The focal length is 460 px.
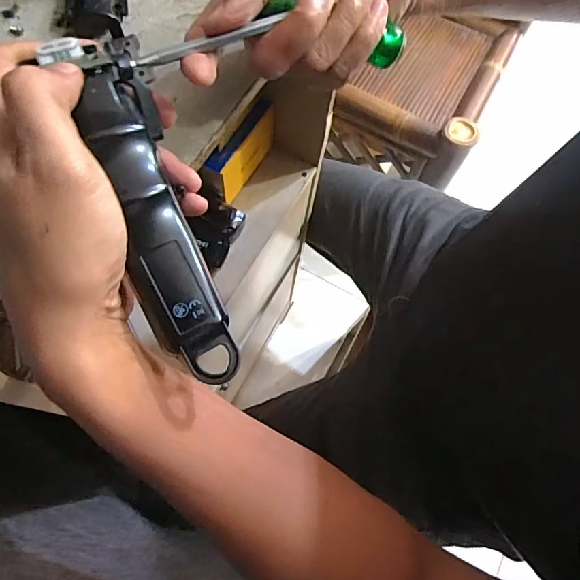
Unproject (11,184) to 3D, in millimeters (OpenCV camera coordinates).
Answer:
(-106, -40, 173)

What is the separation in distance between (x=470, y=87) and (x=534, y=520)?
88.9 cm

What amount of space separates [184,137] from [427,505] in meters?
0.47

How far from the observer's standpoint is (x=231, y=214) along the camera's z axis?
52.6 centimetres

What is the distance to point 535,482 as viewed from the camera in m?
0.48

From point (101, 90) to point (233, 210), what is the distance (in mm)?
324

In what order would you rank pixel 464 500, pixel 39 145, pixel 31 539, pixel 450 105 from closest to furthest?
pixel 39 145 < pixel 31 539 < pixel 464 500 < pixel 450 105

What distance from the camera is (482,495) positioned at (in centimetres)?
49.9

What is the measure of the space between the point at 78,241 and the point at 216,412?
11.1 centimetres

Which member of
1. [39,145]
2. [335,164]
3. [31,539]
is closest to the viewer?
[39,145]

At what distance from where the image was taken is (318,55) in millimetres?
242

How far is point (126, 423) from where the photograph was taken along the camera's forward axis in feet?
0.66

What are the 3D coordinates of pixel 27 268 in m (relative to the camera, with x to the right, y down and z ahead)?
(-0.102, -0.008, 0.177)

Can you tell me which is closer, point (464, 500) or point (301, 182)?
point (464, 500)

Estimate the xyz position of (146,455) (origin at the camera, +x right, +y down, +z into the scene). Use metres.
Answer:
(-0.065, 0.075, 0.205)

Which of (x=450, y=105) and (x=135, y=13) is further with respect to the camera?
(x=450, y=105)

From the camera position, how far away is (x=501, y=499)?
0.49 meters

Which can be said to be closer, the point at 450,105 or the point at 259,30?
the point at 259,30

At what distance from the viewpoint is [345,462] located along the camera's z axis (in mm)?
549

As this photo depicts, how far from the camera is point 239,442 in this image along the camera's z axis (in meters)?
0.24

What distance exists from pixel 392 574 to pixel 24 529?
28.0 centimetres

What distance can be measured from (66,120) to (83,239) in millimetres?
46

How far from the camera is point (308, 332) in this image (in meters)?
1.13
